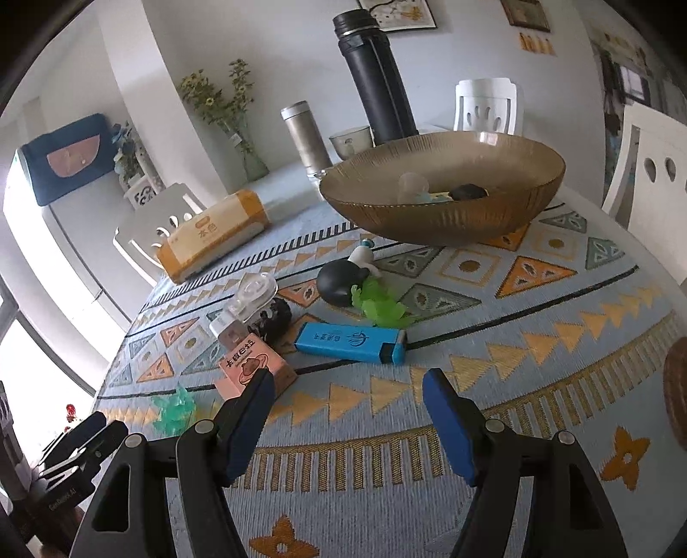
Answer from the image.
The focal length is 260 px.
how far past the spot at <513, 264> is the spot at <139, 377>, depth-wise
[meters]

About 0.058 m.

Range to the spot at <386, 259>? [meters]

About 0.248 m.

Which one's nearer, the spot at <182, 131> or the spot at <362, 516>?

The spot at <362, 516>.

